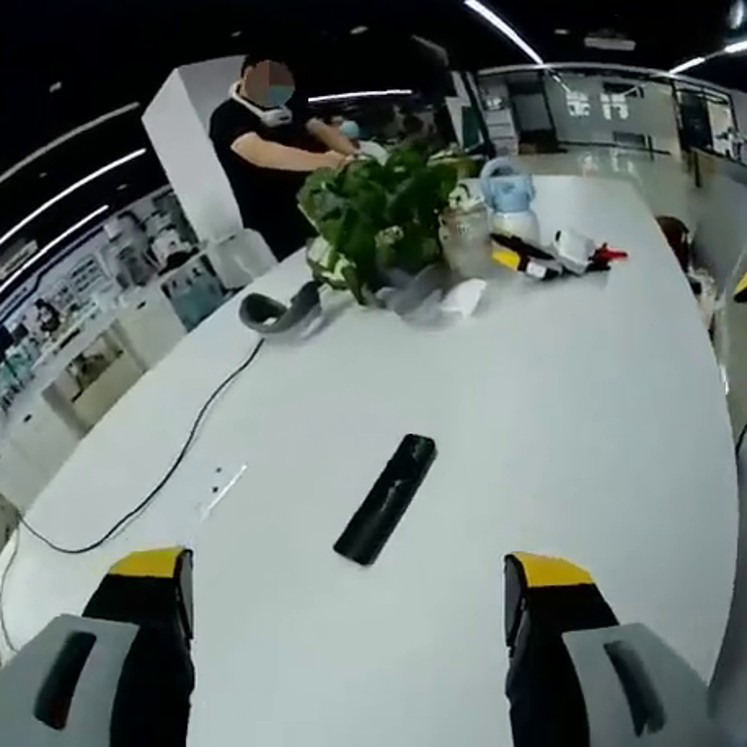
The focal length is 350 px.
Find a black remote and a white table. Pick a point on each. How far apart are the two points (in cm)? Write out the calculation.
Black remote: pixel (385, 498), depth: about 32.2 cm
White table: pixel (579, 388), depth: about 33.7 cm
Offset in the image plane: about 25.4 cm
Depth offset = 33.7 - 32.2 = 1.5 cm
Distance = sqrt(offset in the image plane^2 + depth offset^2) = sqrt(25.4^2 + 1.5^2) = 25.4 cm
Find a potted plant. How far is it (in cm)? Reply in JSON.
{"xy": [379, 209], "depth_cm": 52.1}
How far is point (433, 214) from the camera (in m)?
0.541
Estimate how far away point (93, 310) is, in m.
2.435
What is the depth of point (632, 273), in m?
0.448
